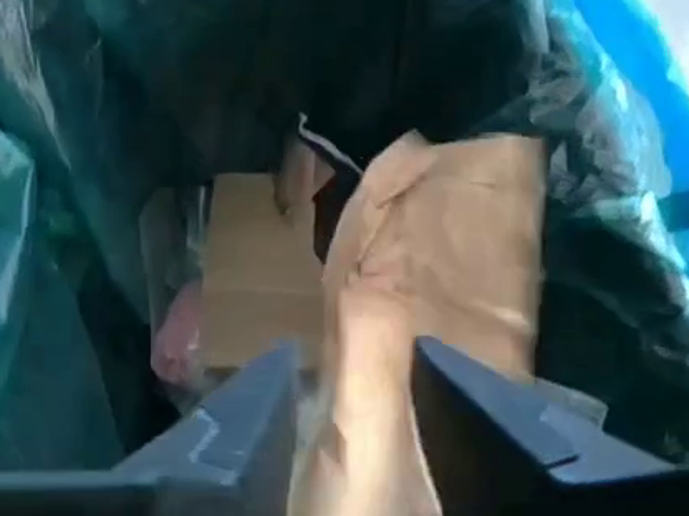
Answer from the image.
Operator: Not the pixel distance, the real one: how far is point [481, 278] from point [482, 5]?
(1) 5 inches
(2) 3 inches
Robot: (2)
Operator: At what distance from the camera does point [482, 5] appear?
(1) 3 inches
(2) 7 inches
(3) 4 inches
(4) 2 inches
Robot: (2)
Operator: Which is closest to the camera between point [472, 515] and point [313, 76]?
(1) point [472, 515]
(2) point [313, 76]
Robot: (1)
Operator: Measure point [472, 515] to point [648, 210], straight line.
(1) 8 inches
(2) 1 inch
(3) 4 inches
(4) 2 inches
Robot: (3)
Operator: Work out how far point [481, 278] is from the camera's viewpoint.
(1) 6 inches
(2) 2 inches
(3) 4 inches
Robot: (1)
